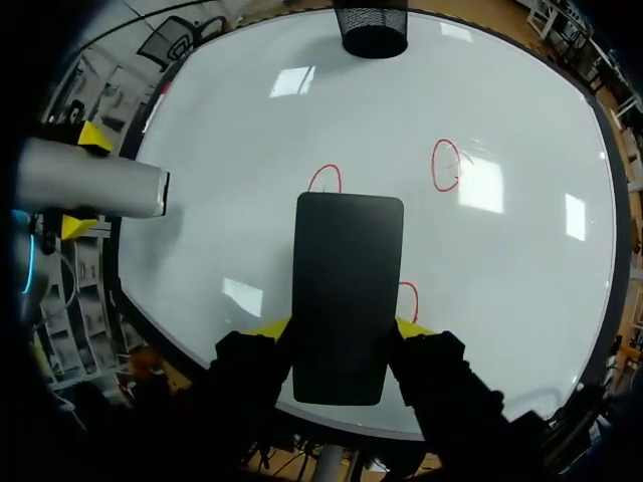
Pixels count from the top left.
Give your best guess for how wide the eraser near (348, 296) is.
Approx. 5cm.
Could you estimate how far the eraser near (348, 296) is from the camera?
Approx. 9cm.
